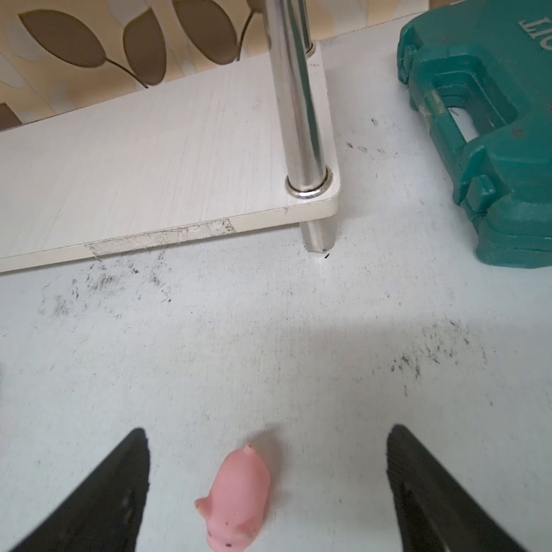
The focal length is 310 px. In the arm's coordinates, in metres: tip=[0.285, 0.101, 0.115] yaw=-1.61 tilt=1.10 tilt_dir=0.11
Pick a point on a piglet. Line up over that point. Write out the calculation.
Piglet: at (231, 508)
Going straight down, the gripper lands at: (313, 475)
Offset right in the image: about -0.041 m
Offset up in the image: about -0.015 m
Image right, in the arm's axes = (cos(yaw), sin(yaw)) = (cos(-1.61), sin(-1.61)) = (-0.039, -0.999)
Image up, in the arm's axes = (-sin(yaw), cos(yaw)) = (0.999, -0.039)
Move = offset right * image right + offset up * image up = -0.041 * (-0.039, -0.999) + (-0.015) * (0.999, -0.039) = (-0.013, 0.042) m
Goal = tip + move = (0.285, 0.101) + (-0.013, 0.042) = (0.272, 0.143) m
Distance to move = sqrt((-0.013)^2 + 0.042^2) = 0.044 m
Lined up to begin with (within 0.02 m)? 0.044 >= 0.02, so no
